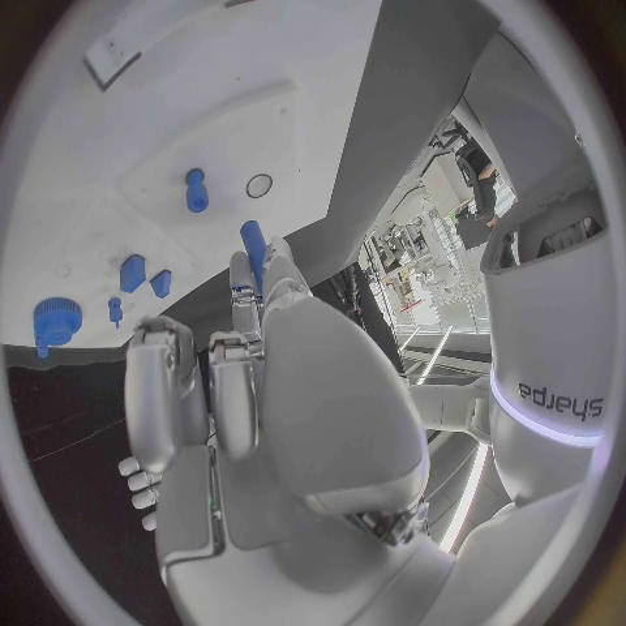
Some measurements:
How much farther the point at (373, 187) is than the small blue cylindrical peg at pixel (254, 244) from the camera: 0.103 metres.
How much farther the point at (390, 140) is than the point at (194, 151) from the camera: 0.072 metres.
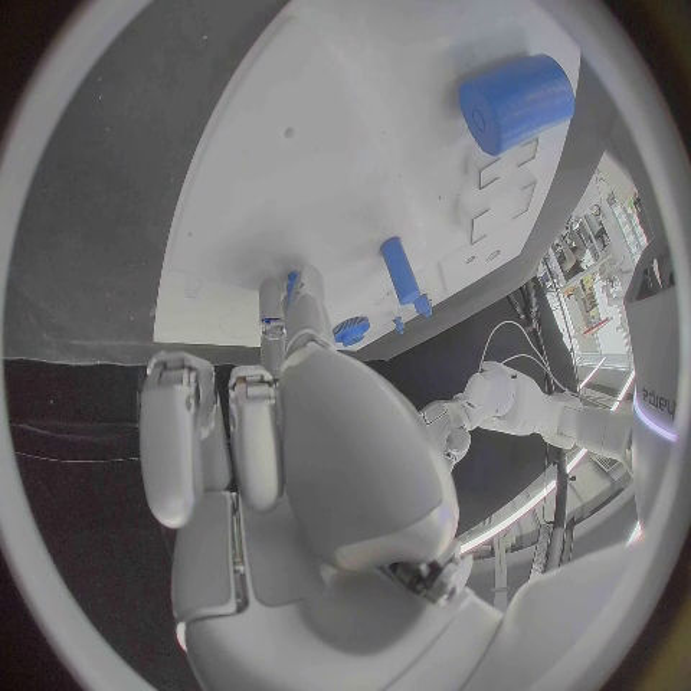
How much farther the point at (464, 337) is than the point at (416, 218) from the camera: 0.622 metres.
